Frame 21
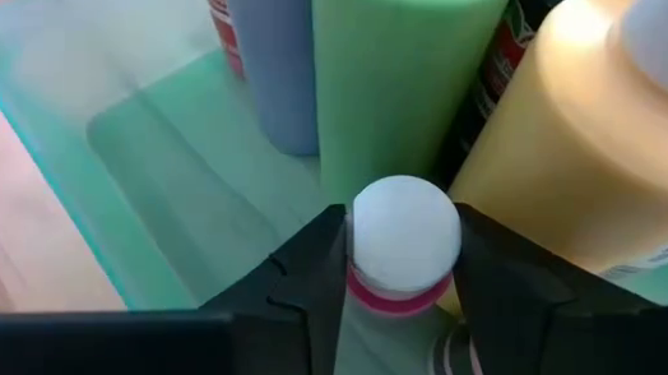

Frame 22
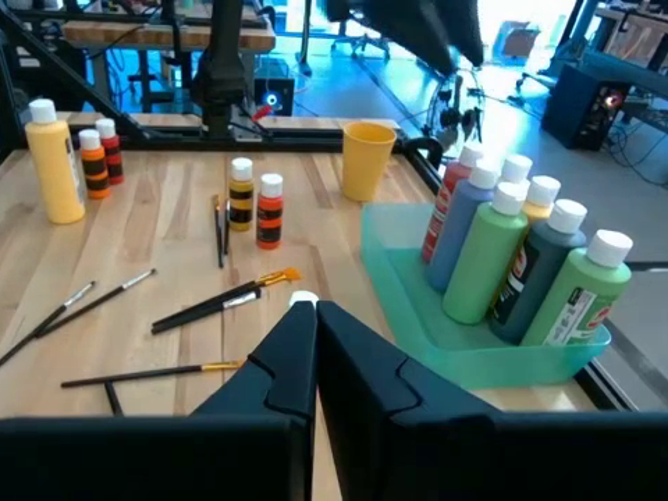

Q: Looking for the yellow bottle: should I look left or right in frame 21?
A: right
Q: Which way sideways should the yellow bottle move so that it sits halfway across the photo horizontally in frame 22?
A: right
